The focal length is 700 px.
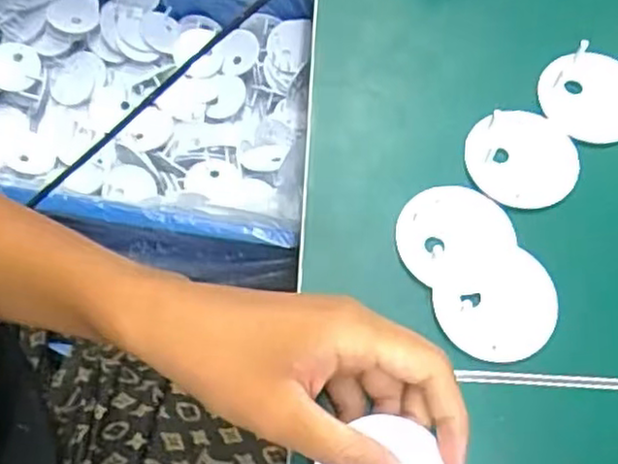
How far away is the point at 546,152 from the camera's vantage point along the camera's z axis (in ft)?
1.31

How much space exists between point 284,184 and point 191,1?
334mm

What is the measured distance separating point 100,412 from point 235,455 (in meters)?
0.10

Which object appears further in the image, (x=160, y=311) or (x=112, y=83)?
(x=112, y=83)

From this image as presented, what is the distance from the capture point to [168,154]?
0.80 m

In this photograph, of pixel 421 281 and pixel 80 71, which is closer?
pixel 421 281

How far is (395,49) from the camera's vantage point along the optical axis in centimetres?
43.6

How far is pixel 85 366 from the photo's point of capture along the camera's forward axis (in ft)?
1.58

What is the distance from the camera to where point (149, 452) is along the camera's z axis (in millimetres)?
451

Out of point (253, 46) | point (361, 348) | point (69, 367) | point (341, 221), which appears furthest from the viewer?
point (253, 46)

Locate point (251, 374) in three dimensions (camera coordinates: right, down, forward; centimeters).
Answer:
(-2.4, 5.9, 28.6)

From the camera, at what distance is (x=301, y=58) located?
0.83m

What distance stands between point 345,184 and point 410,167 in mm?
38

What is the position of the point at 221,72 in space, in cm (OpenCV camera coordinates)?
(-10.9, -20.0, 87.0)

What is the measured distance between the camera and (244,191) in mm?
757

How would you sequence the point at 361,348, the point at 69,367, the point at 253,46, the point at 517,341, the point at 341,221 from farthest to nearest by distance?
1. the point at 253,46
2. the point at 69,367
3. the point at 341,221
4. the point at 517,341
5. the point at 361,348

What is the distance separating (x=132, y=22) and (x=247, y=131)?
0.20 metres

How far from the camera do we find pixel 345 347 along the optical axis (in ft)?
0.94

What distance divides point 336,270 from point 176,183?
1.387 feet

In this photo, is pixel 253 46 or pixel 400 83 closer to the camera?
pixel 400 83

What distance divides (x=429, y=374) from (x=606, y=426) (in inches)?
4.56

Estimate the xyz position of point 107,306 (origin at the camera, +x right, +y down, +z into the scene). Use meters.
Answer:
(-0.091, 0.034, 0.313)

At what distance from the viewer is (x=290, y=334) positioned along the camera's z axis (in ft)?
0.95
